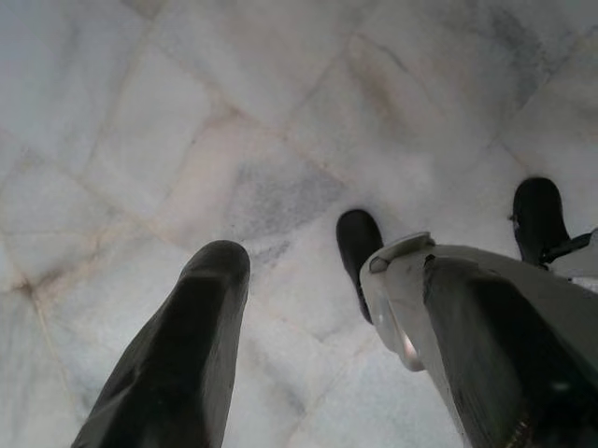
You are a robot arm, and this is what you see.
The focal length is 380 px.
[INFO] the spot at pixel x=533, y=165 depth from viewpoint: 24.0 inches
[INFO] the spot at pixel x=356, y=188 z distance from camera: 24.6 inches
[INFO] the spot at pixel x=255, y=229 distance to camera: 25.1 inches
[INFO] the spot at pixel x=55, y=401 vs the spot at pixel x=293, y=36 nearer camera: the spot at pixel x=293, y=36
[INFO] range to the spot at pixel x=326, y=97: 24.1 inches
